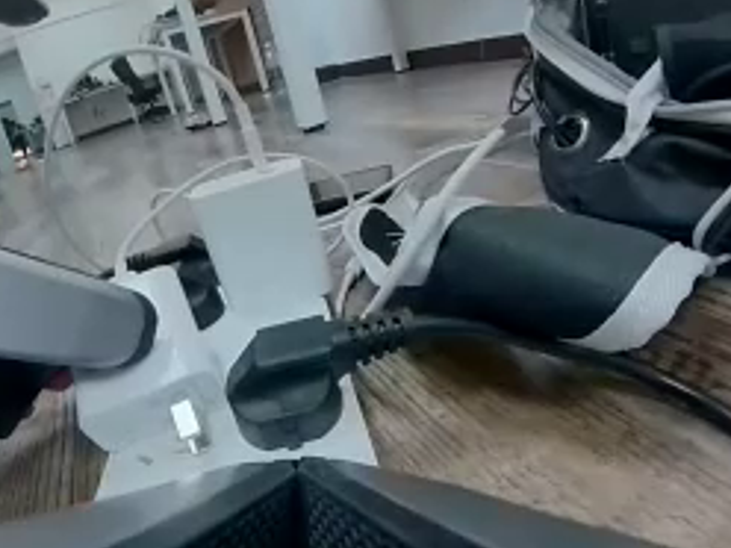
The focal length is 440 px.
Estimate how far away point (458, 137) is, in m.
0.58
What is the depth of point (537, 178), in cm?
36.7
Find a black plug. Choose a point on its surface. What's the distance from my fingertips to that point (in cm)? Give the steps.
Where the fingertips would meet: at (279, 455), depth ≈ 10.7 cm
Black plug: at (287, 402), depth ≈ 13.7 cm
Ahead = object depth − fingertip depth = 13.7 − 10.7 = 3.0 cm
Right of the fingertips ≈ 0.1 cm
Down from the fingertips ≈ -0.3 cm
Total distance = √(ahead² + right² + down²) = √(3.0² + 0.1² + (-0.3)²) = 3.0 cm
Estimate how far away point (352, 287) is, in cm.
26.3
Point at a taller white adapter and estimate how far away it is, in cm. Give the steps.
Position in the image: (254, 213)
Edge pixels: (213, 261), (313, 224)
Span in pixels = √((313 − 213)² + (261 − 224)²) = 107 px
Real span ≈ 4.8 cm
Distance = focal length × real span ÷ span in pixels = 440 × 4.8 ÷ 107 = 19.7 cm
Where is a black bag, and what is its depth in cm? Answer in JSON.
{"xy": [694, 151], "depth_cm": 16.9}
